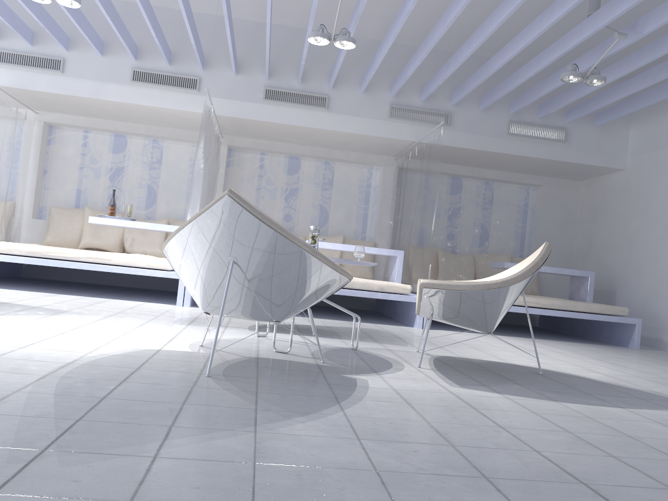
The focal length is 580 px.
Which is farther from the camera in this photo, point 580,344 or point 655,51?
point 580,344

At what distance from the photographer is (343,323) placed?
514 centimetres

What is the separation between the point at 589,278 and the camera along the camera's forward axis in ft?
21.3

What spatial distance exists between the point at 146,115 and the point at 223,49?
3.94 feet

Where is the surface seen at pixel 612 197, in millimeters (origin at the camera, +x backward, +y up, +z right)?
(-7045, 647, 3388)

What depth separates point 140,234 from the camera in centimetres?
690

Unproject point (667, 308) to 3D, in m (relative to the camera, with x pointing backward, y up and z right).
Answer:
(-5.90, -0.59, 3.39)

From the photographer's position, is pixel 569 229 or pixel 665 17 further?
pixel 569 229

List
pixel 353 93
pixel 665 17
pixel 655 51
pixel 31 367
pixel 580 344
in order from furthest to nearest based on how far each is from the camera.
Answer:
pixel 353 93
pixel 580 344
pixel 655 51
pixel 665 17
pixel 31 367

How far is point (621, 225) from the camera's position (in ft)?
22.3

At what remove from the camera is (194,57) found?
20.4 ft

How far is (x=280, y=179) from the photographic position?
7.51 meters

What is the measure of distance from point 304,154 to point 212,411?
5.86 m

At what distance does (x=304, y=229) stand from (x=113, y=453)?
6.26 metres

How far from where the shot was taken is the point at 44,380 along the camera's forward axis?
1944 millimetres

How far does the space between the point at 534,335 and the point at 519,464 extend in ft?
15.7

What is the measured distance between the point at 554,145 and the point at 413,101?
1.74 m

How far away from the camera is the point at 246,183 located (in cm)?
746

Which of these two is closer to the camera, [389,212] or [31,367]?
[31,367]

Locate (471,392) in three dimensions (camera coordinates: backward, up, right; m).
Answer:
(-2.53, -0.62, 0.60)

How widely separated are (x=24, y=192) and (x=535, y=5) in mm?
5929

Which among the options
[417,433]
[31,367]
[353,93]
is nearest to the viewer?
[417,433]

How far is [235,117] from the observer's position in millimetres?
6284
